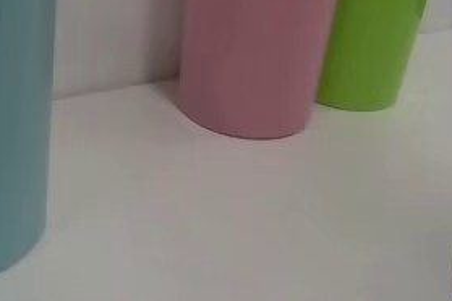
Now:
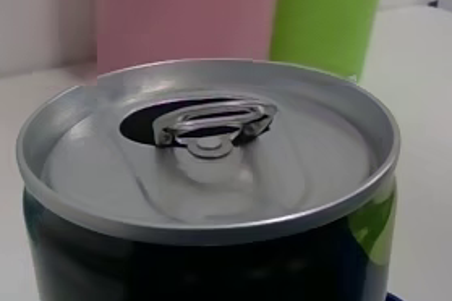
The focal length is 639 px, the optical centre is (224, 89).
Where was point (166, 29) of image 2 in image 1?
[239, 65]
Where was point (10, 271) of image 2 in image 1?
[127, 247]
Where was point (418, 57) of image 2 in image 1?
[449, 82]
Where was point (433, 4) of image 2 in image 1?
out of view
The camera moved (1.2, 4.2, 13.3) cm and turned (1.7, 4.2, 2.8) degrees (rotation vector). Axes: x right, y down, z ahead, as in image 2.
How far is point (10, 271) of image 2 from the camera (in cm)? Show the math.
In image 1: (127, 247)
Lens distortion: small
Corrected for the turn = (127, 247) rotated by (-1.7, -4.2, -2.8) degrees = (86, 275)
Disparity in x = 86 - 10 = 76 px
Pixels from centre = 86 - 224 = -138 px
Depth = (focal length * move right - pixels from centre * move ahead) / disparity = (639 * 1.2 - (-138) * 13.3) / 76 = (766.8 - (-1835.4)) / 76 = 2602.2 / 76 = 34.2 cm
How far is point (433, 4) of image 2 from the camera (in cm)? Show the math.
In image 1: out of view, so can't triangulate
Depth ~ 99.5 cm
